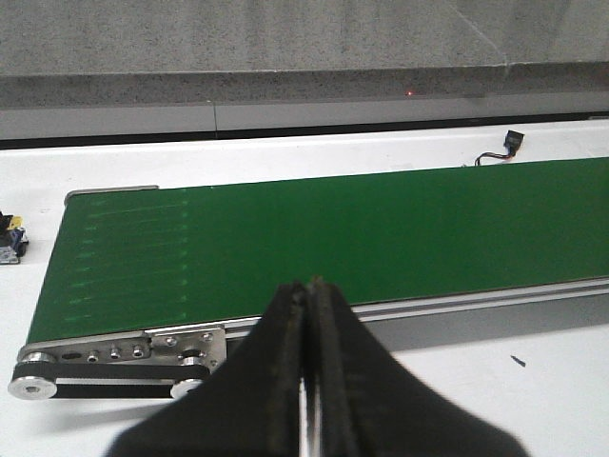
[request] i need the depth for the spot at (x=351, y=240)
[reply] about 15.3 inches
[request] Which is farther out, the spot at (x=421, y=30) or the spot at (x=559, y=367)?
[reply] the spot at (x=421, y=30)
[request] Could you tell me how far apart the spot at (x=351, y=240) and the spot at (x=7, y=42) really are?
[reply] about 19.2 inches
[request] camera to the spot at (x=402, y=291) distance pls
[reply] about 13.8 inches
[request] How far does the spot at (x=421, y=30) sit from the spot at (x=559, y=367)?
[reply] about 18.6 inches
[request] When you look at this picture and think about how far things are from the camera, which would you say is nearer, the spot at (x=163, y=49) or the spot at (x=27, y=396)?
[reply] the spot at (x=27, y=396)
